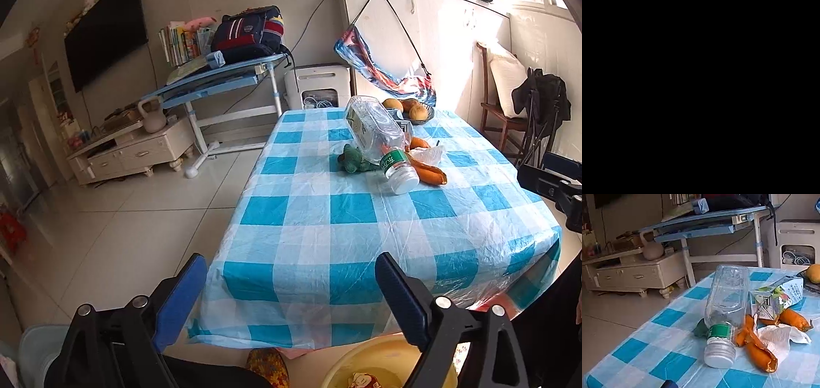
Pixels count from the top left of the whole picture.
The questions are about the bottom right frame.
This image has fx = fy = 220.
A straight line from the surface at (799, 340) to the surface at (809, 310) would be 112 millimeters long.
Ranking the surface at (818, 281) and the surface at (805, 197) by depth, the farther comes out as the surface at (805, 197).
Comparing the surface at (809, 310) with the surface at (630, 223), the object at greater depth is the surface at (630, 223).
Taking depth into account, the surface at (630, 223) and the surface at (805, 197) are 1753 millimeters apart.
The camera's distance to the surface at (775, 292) comes out to 327 millimeters.
In the real scene, the surface at (597, 234) and the surface at (775, 292) are separated by 3019 millimeters, point to point.
Between the surface at (799, 340) and the surface at (597, 234), the one closer to the camera is the surface at (799, 340).
